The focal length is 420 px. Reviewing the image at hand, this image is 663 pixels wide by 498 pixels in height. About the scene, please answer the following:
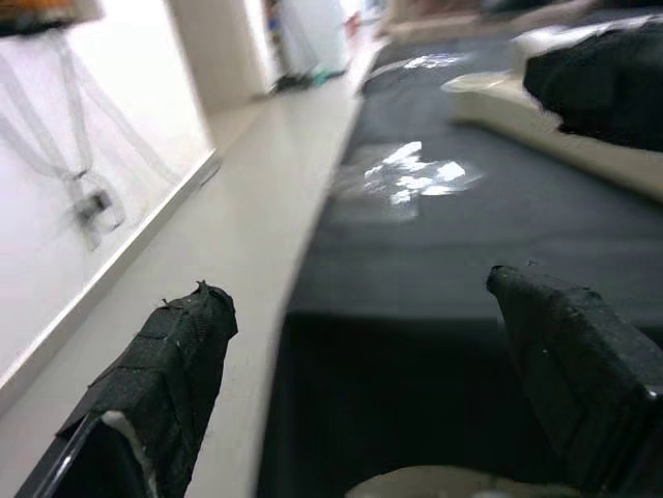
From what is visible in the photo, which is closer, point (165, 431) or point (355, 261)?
point (165, 431)

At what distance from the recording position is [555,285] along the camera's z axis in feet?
0.271

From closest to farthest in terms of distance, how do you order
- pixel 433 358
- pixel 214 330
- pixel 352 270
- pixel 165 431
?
pixel 165 431 → pixel 214 330 → pixel 433 358 → pixel 352 270

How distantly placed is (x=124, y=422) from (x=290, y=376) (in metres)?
0.168

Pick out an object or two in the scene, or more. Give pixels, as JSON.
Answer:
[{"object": "black cloth", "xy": [606, 88]}]

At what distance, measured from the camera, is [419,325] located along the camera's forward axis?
0.703ft

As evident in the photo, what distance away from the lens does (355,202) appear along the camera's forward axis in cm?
33.2

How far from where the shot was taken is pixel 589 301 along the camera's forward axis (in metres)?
0.075

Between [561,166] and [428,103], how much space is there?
0.225 metres

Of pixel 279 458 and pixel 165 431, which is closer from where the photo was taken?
pixel 165 431

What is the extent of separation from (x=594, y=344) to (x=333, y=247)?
0.220m

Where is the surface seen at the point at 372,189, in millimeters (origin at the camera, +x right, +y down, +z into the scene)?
(31, -49, 346)

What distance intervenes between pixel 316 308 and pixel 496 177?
0.195 meters

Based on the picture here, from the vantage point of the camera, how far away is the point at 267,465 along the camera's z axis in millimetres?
220

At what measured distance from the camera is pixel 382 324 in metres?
0.219

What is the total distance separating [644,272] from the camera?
0.224 m

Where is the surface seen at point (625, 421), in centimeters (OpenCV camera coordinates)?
(4.2, 2.5, 6.1)

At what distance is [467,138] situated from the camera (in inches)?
16.22
